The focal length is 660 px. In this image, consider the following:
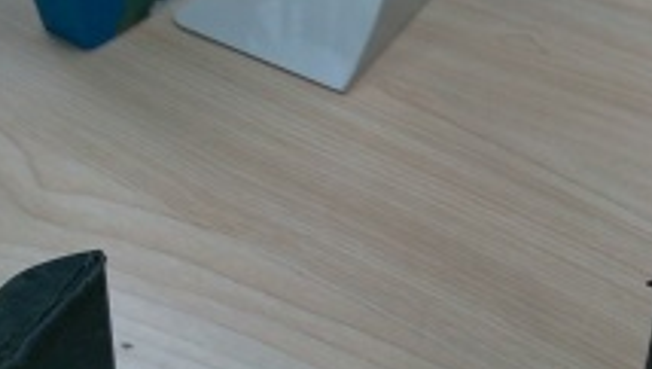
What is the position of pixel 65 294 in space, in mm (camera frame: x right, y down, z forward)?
(-32, 13, 80)

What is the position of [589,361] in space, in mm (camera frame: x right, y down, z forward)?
(74, 50, 182)

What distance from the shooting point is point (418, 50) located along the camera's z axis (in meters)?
0.27

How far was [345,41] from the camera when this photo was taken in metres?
0.27

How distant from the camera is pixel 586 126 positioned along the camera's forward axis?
0.814 ft

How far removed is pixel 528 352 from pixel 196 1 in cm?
19.7

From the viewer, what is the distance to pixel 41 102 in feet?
0.80

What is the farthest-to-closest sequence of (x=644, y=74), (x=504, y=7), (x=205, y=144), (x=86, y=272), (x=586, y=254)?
(x=504, y=7) > (x=644, y=74) > (x=205, y=144) > (x=586, y=254) > (x=86, y=272)

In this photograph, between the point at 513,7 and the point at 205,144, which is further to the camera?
the point at 513,7

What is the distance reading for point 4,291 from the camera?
8.0cm

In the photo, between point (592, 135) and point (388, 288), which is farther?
point (592, 135)

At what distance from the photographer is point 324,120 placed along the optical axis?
0.799 ft

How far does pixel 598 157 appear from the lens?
0.777ft

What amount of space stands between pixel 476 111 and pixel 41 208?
15.6 cm

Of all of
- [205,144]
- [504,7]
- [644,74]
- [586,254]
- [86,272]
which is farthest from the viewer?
[504,7]

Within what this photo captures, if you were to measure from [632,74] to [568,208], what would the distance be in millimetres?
83

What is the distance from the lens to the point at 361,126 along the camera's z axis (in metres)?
0.24

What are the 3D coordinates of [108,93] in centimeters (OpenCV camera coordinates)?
(-8.1, -3.4, 24.9)

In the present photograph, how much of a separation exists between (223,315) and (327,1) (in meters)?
0.16

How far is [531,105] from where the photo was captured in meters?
0.26

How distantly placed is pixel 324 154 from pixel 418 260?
0.05 m

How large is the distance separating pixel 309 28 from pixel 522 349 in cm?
15.7

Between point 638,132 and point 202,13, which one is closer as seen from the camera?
point 638,132
